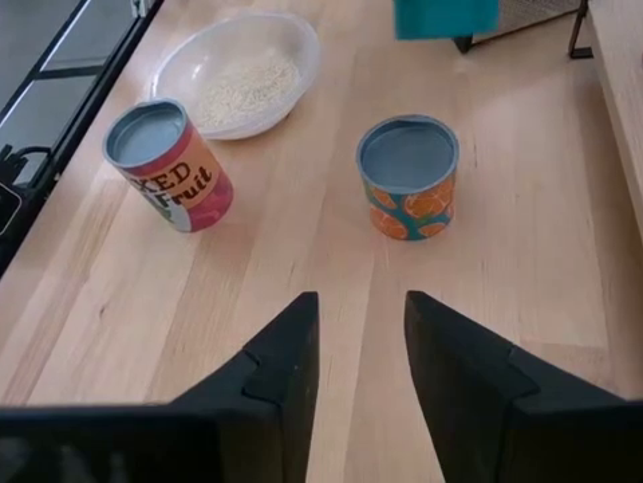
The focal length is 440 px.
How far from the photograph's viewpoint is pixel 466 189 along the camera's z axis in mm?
316

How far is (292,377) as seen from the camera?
0.207ft

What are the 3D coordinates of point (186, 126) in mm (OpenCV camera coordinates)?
(-93, -79, 299)

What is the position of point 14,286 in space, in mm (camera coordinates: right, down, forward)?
(-266, 39, 376)

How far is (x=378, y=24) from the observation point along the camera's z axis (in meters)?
0.44

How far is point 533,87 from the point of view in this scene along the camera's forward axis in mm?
349

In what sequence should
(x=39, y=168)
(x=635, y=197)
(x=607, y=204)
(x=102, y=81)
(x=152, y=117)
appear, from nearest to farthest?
1. (x=635, y=197)
2. (x=607, y=204)
3. (x=152, y=117)
4. (x=39, y=168)
5. (x=102, y=81)

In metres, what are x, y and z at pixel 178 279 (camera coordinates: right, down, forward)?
(-0.110, 0.029, 0.337)

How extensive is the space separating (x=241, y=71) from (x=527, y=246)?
0.31 m

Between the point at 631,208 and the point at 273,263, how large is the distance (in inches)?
9.63

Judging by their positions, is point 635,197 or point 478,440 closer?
point 478,440

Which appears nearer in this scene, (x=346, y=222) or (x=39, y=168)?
(x=346, y=222)

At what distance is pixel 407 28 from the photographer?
253 mm

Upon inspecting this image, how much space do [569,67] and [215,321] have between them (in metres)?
0.35

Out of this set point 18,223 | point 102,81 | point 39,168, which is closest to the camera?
point 18,223

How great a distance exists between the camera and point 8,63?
2.29m

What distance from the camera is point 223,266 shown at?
33.4cm

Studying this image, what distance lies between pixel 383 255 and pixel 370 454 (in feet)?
0.42

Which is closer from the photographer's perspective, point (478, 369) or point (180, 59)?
point (478, 369)

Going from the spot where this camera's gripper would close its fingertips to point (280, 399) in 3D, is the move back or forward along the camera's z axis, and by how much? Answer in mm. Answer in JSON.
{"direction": "back", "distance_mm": 52}

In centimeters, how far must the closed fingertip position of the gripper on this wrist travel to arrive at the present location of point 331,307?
18.8

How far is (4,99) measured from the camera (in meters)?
2.11

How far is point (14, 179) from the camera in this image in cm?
41.0

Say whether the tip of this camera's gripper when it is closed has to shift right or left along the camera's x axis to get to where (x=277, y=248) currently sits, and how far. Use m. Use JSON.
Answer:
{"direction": "left", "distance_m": 0.045}

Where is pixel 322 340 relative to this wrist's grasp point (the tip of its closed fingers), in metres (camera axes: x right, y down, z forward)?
(-0.011, 0.046, 0.176)

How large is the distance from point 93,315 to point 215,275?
10.3cm

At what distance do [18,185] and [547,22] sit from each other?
51.1 cm
